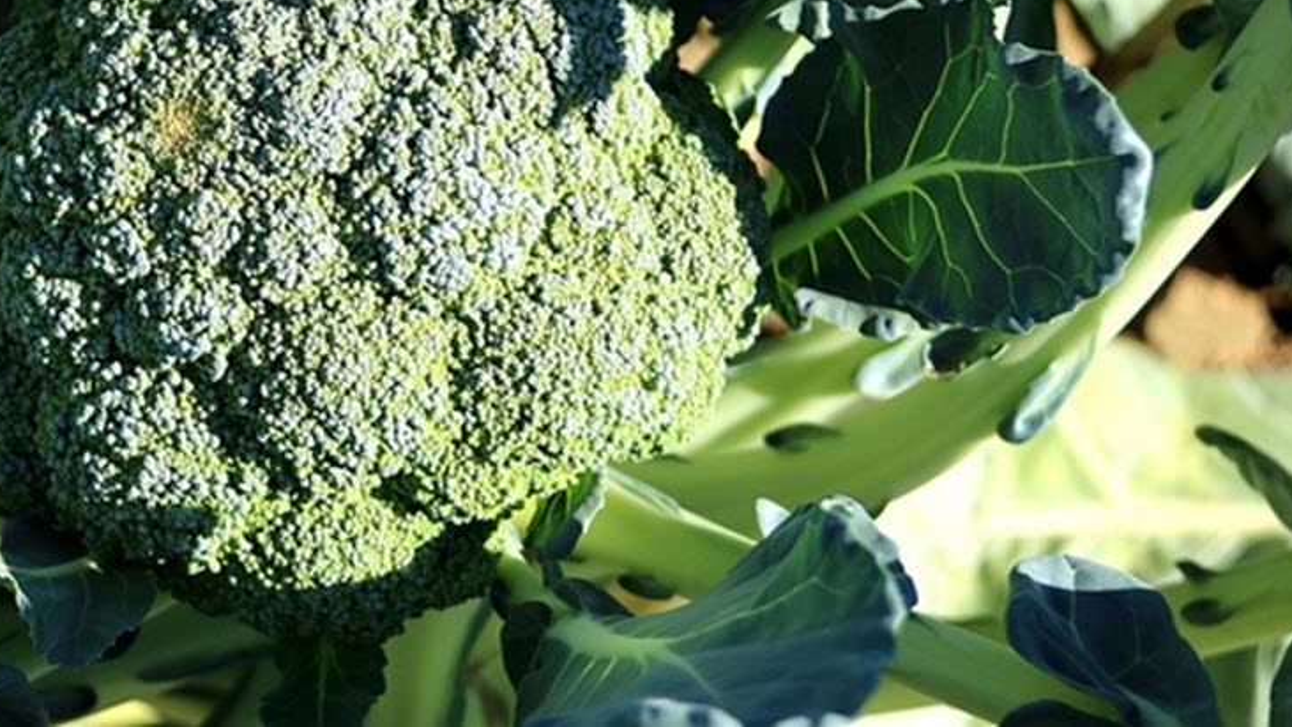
Prompt: depth from camera for the broccoli at x=329, y=227
Response: 0.581 meters

Prompt: i need the depth for the large leaf at x=950, y=172
Response: 0.584 meters

Prompt: What depth does the camera see the spot at pixel x=806, y=276 at?
Response: 0.632 meters

Prompt: Is the spot at pixel x=1135, y=494 nearer the camera than the spot at pixel x=313, y=76, or is it the reverse?
Response: the spot at pixel x=313, y=76

Prompt: What's the depth of the spot at pixel x=280, y=434 in this frame?
Response: 0.585 meters

Prompt: The large leaf at x=950, y=172 from the broccoli at x=329, y=227, distance?
Response: 0.115 meters

